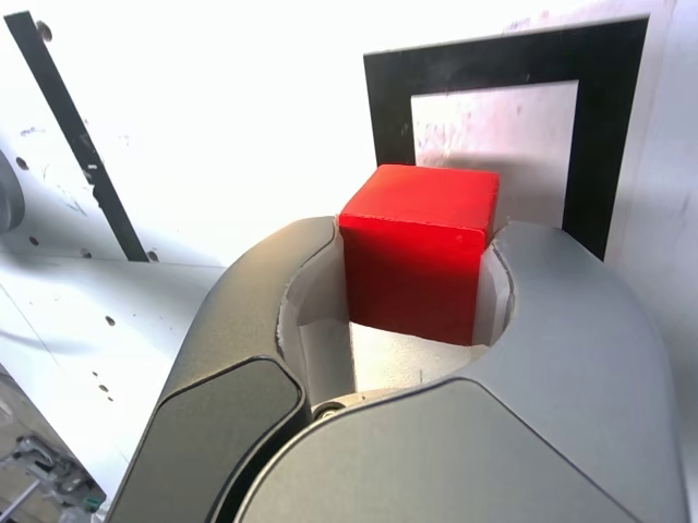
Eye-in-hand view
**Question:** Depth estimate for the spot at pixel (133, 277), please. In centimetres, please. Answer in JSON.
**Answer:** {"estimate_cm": 30.5}

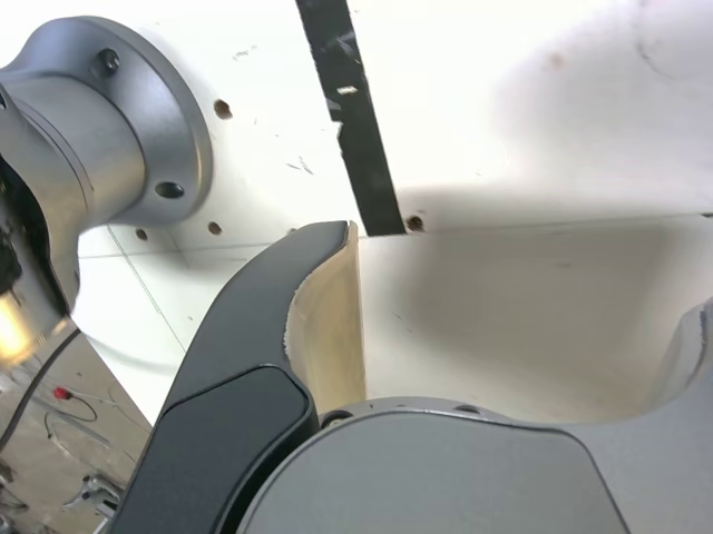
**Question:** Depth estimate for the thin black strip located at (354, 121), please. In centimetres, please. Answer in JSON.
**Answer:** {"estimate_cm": 18.5}

